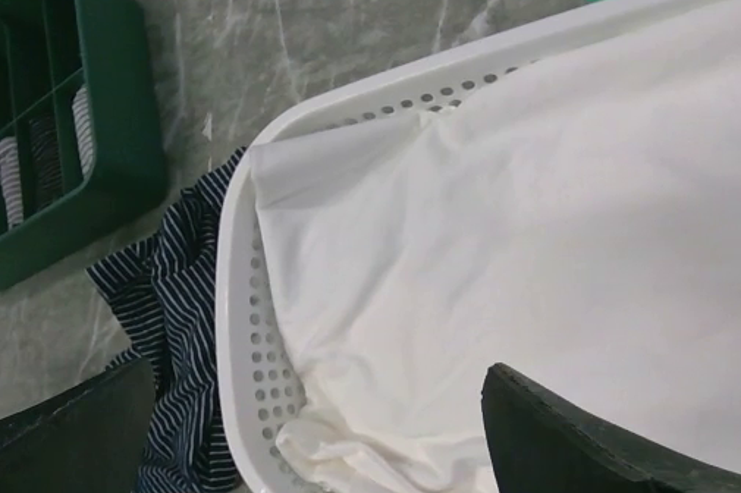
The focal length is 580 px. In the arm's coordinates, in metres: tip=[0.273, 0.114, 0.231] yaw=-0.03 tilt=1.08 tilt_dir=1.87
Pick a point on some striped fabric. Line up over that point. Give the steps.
Striped fabric: at (157, 283)
Where the gripper would land: (492, 373)
Offset right in the image: about -0.258 m
Offset up in the image: about 0.066 m
Image right, in the arm's axes = (cos(yaw), sin(yaw)) = (cos(-0.03), sin(-0.03)) = (1.000, -0.030)
Image up, in the arm's axes = (-sin(yaw), cos(yaw)) = (0.030, 1.000)
Move = offset right * image right + offset up * image up = -0.258 * (1.000, -0.030) + 0.066 * (0.030, 1.000) = (-0.256, 0.074) m
Goal = tip + move = (0.273, 0.114) + (-0.256, 0.074) = (0.017, 0.188) m
Distance to move = sqrt((-0.256)^2 + 0.074^2) = 0.266 m
Already lined up (within 0.02 m)? 0.266 >= 0.02, so no
